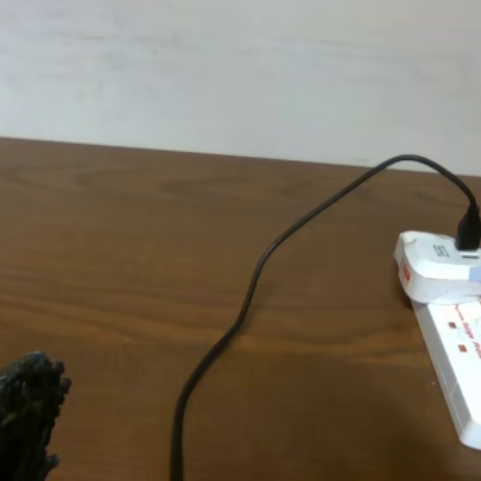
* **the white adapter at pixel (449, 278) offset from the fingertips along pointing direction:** 209 millimetres.
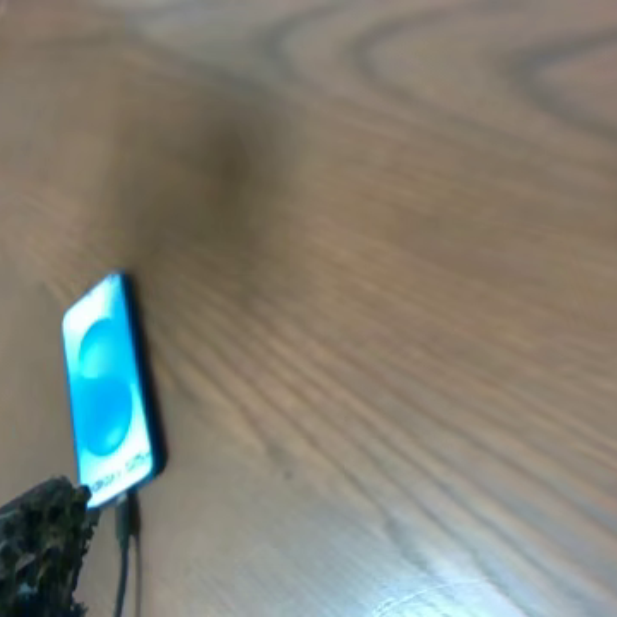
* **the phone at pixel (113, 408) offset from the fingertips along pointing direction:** 240 millimetres.
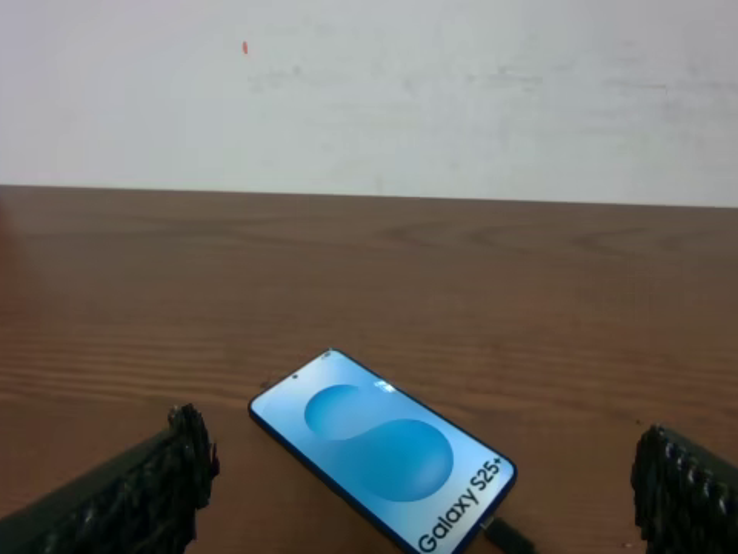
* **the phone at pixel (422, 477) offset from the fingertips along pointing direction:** 124 millimetres.
